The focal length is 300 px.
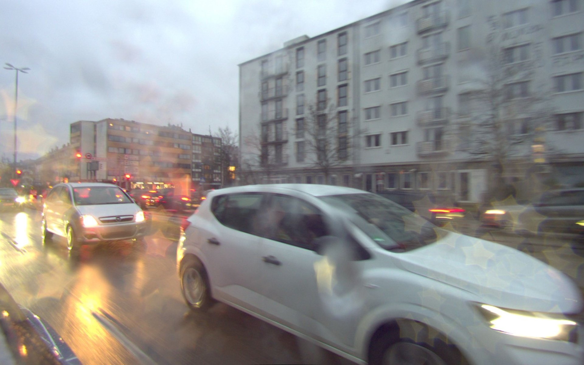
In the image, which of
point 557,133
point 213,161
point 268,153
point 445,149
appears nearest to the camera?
point 557,133

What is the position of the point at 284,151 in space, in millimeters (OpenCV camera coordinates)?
(-309, -3570, 37683)

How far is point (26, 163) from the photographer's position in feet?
69.8

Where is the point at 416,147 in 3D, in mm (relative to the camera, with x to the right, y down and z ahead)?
(11888, -3101, 28030)

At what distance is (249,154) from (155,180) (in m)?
13.9

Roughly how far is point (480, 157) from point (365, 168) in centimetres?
1001

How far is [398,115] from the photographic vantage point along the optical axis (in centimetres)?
3191

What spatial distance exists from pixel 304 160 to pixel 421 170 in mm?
13039

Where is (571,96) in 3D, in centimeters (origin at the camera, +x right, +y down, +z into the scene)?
(2018, -584, 2156)

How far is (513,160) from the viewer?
23.5m

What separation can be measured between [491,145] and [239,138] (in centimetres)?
2958

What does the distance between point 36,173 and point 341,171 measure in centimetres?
2620

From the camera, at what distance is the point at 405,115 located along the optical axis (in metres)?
28.8

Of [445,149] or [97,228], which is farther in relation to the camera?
[445,149]

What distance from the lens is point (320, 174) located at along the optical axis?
34.2 m

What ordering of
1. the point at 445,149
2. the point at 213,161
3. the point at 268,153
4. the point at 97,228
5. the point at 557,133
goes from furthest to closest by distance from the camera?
1. the point at 213,161
2. the point at 268,153
3. the point at 445,149
4. the point at 557,133
5. the point at 97,228

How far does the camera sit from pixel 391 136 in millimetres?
29542

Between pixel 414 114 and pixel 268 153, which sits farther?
pixel 268 153

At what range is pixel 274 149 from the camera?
1525 inches

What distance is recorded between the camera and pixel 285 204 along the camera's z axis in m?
2.96

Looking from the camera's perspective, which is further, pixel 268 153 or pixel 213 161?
pixel 213 161

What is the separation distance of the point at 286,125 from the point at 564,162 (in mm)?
26003

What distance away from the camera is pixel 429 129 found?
27.4 metres
